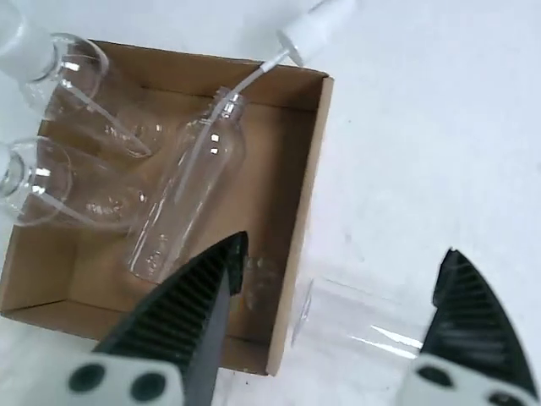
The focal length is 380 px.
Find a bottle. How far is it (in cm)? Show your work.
Position in the image: (187, 192)
Opposite edges: (145, 278), (238, 94)
Size in the image = sqrt((238 - 145)^2 + (278 - 94)^2) = 206 px
Actual size: about 12.9 cm
Depth = focal length * actual size / size in the image = 380 * 12.9 / 206 = 23.8 cm
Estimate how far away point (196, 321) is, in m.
0.09
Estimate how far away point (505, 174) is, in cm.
22.8
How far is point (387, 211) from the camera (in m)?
0.23
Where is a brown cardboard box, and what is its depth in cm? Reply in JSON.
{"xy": [66, 282], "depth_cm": 25.6}
